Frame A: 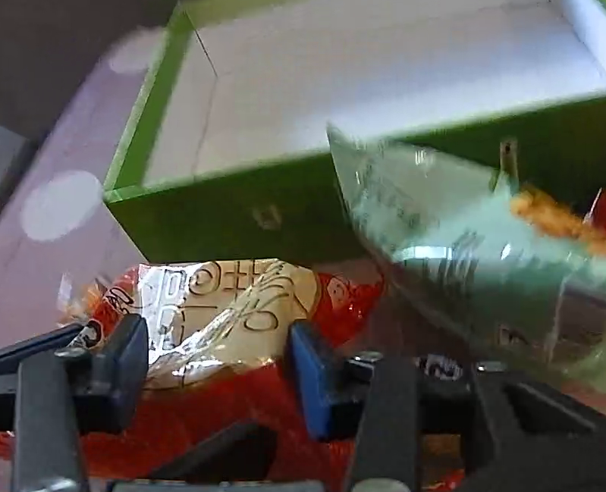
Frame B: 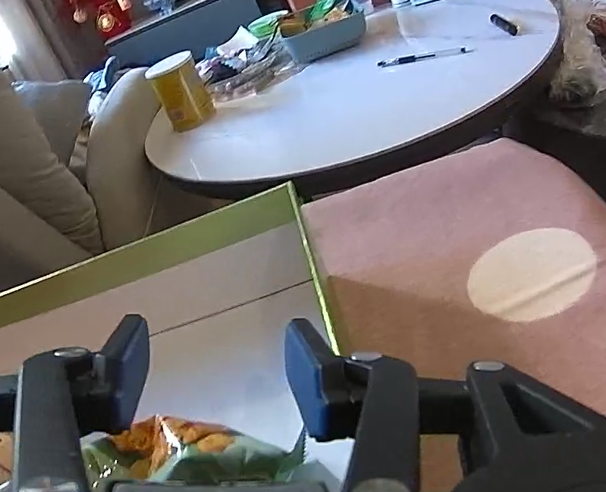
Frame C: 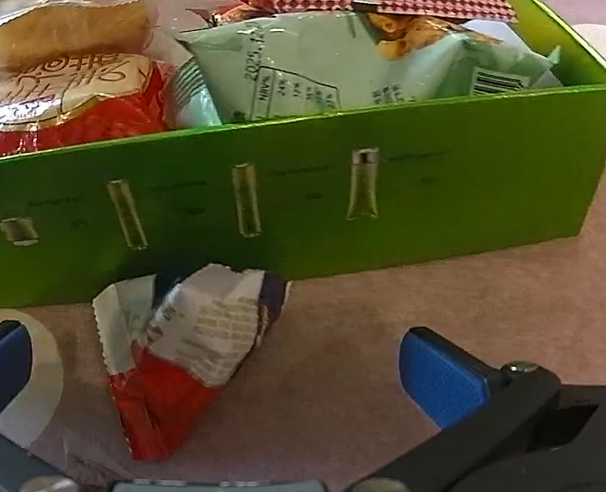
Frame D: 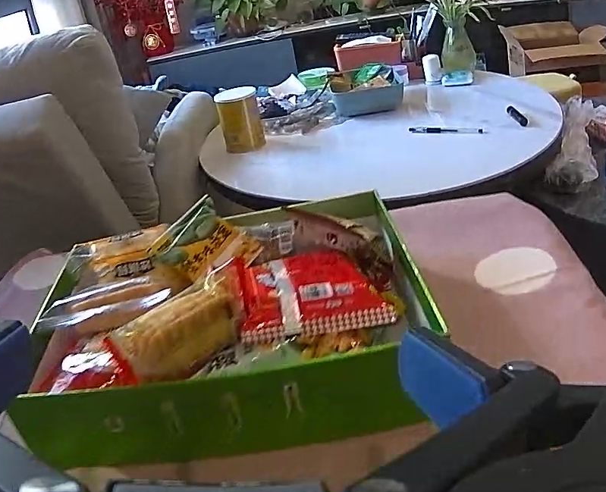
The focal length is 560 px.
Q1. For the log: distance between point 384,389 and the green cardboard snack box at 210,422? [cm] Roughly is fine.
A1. 10 centimetres

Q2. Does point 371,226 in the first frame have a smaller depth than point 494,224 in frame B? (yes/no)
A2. Yes

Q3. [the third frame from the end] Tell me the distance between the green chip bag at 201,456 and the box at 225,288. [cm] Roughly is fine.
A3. 19 centimetres

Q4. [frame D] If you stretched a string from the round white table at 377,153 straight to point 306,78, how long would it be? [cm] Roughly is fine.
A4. 46 centimetres

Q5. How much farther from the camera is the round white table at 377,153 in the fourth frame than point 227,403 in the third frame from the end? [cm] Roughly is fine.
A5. 70 centimetres

